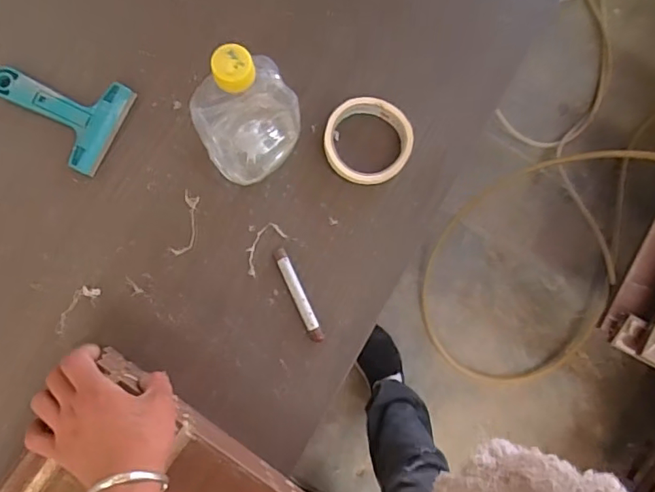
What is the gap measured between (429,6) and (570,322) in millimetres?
873

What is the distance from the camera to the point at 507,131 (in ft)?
3.942

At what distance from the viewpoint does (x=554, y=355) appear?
1.183 meters

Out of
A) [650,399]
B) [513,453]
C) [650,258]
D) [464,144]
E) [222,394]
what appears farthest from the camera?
[650,399]

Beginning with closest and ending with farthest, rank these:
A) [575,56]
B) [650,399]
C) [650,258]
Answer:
1. [650,258]
2. [650,399]
3. [575,56]

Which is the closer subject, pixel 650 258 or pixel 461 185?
pixel 650 258

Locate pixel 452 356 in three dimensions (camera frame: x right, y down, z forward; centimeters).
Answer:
(28.5, 25.2, 117.2)

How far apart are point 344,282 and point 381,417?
0.564 m

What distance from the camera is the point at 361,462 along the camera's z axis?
115.4cm

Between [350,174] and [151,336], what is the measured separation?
267 millimetres

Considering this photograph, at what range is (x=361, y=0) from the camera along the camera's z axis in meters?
0.565

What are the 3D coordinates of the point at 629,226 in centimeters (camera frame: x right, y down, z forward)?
(69.3, -4.4, 117.8)

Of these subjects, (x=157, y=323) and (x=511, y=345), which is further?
(x=511, y=345)

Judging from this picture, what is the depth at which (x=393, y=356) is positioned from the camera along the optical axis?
1.157 m

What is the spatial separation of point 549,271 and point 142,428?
1.040 m

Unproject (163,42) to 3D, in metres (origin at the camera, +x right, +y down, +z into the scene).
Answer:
(-0.180, -0.223, 0.564)

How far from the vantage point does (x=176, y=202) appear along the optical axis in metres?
0.548

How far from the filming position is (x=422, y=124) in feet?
1.896

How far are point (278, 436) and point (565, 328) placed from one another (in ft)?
2.929

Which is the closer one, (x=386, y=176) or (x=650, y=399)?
(x=386, y=176)

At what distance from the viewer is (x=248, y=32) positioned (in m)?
0.564

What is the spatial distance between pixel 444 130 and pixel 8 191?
478 mm

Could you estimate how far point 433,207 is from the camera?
0.560m
